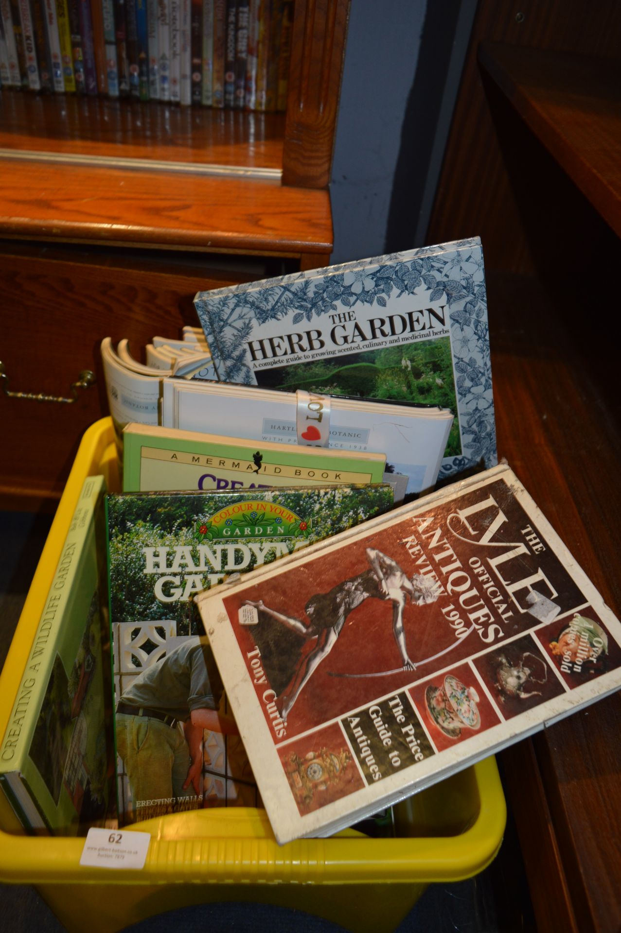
How far does the camera sit from the white sticker at x=115, y=849? Answer in a sentence.
The camera's distance to the white sticker at x=115, y=849 comes out to 20.1 in.
Which object has the greater depth, the point at x=529, y=190 or the point at x=186, y=226? Answer in a sentence.
In this photo, of the point at x=529, y=190 and the point at x=186, y=226, the more distant one is the point at x=529, y=190.
The white sticker at x=115, y=849 is how far from the gardening book at x=171, y=619? Reply in plain English.
Straight-line distance, the gardening book at x=171, y=619 to the white sticker at x=115, y=849: 7.4 in.
how far the point at x=186, y=226 from the blue and white floral book cover at x=371, y=338
Answer in a sentence.
The estimated distance from the blue and white floral book cover at x=371, y=338 to the point at x=186, y=226 is 8.4 in.
What is the depth value of the blue and white floral book cover at x=371, y=338? Answer in a sentence.
In camera coordinates, the blue and white floral book cover at x=371, y=338 has a depth of 26.5 in.
Can you estimate how far the point at x=529, y=190 is from the point at x=369, y=462? Answer in a sentence.
The vector from the point at x=369, y=462 to the point at x=529, y=190 has a length of 18.2 in.
Give me the range from the camera to the gardening book at x=171, y=619. Answer in a sentence.
In this image, the depth of the gardening book at x=171, y=619 is roughly 26.0 in.
how far away is the point at x=302, y=732 from the camera in this shot
Answer in a sentence.
The point at x=302, y=732 appears at a camera distance of 20.8 in.
